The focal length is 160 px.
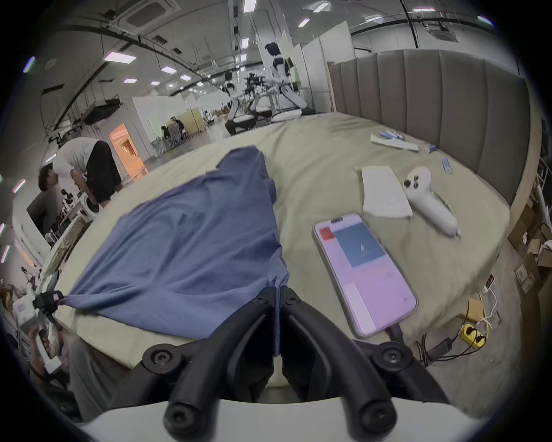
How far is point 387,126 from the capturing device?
52.1 cm

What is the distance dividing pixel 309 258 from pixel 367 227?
0.285ft

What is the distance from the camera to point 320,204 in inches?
10.11

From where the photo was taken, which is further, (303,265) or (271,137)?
(271,137)

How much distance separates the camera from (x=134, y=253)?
260 millimetres

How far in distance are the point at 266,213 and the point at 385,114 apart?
71.0cm

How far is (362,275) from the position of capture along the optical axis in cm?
14.9

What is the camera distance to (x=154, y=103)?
4424 mm

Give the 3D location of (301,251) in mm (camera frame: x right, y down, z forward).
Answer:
(32, 38, 200)

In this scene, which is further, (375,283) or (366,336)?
(375,283)

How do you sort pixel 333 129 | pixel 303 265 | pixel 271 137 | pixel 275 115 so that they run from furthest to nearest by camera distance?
pixel 275 115, pixel 271 137, pixel 333 129, pixel 303 265

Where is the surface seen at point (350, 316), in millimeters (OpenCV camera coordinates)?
(70, 89, 125)

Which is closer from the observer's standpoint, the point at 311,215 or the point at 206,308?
the point at 206,308

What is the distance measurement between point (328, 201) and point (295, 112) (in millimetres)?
2465

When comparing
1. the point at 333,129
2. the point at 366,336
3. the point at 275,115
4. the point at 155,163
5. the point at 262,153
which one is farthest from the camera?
the point at 155,163

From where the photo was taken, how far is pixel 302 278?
6.83 inches

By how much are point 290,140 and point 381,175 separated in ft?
1.250

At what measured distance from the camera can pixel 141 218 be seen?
0.366 metres

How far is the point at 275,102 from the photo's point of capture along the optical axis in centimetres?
361.9

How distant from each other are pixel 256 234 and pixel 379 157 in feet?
1.159

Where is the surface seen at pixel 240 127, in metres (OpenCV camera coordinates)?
(-0.813, -2.175, 3.339)

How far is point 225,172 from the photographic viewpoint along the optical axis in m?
0.382

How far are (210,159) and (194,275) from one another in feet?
1.888
